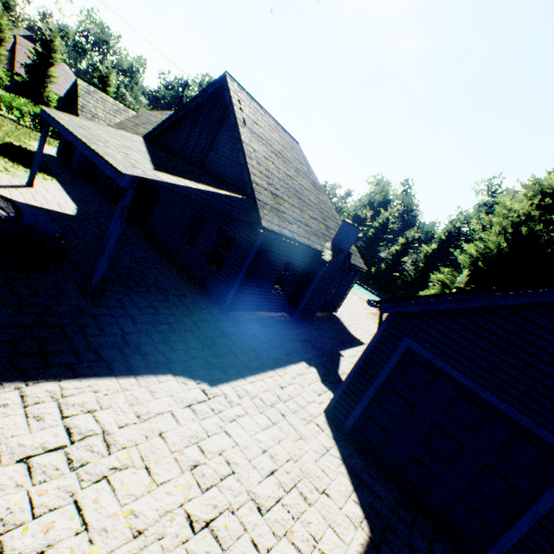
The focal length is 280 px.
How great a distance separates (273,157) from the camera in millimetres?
11672

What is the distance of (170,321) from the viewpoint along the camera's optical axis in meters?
7.89

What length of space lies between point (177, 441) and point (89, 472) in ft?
4.28

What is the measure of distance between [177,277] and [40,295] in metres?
4.93

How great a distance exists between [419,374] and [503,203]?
118ft

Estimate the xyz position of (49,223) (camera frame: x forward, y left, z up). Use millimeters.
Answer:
(7406, 6075, 1423)

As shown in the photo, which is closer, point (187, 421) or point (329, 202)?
point (187, 421)

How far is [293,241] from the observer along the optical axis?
10695 millimetres

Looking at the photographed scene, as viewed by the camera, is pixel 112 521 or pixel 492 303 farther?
pixel 492 303

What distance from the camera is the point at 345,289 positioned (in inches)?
695

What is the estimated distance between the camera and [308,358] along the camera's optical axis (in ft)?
33.3

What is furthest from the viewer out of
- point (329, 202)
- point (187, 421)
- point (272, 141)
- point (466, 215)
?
point (466, 215)

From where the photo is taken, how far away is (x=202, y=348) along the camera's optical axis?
750 centimetres

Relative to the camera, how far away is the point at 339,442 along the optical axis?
6.77m

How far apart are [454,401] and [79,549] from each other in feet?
22.0

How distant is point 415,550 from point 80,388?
21.9ft

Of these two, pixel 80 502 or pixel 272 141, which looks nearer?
pixel 80 502

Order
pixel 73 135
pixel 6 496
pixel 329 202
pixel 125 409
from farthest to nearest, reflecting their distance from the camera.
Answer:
pixel 329 202 → pixel 73 135 → pixel 125 409 → pixel 6 496

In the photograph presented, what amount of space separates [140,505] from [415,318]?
6.19 m

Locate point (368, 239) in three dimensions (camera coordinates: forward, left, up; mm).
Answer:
(51812, -17082, 7043)

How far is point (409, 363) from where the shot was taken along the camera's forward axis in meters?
6.59

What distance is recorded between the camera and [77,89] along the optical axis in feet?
58.6

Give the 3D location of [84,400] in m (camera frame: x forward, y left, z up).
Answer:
(4.56, 3.17, -2.03)
